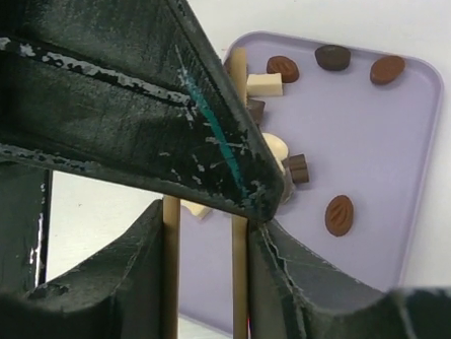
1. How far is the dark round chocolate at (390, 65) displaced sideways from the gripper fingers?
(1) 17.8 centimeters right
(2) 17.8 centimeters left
1
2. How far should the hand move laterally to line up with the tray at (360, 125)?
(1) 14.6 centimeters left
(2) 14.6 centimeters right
2
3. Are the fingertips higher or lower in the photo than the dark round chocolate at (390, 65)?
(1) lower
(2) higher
1
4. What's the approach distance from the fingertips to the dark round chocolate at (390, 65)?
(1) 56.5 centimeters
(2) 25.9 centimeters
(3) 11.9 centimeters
2
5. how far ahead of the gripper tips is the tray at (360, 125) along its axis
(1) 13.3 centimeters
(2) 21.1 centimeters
2
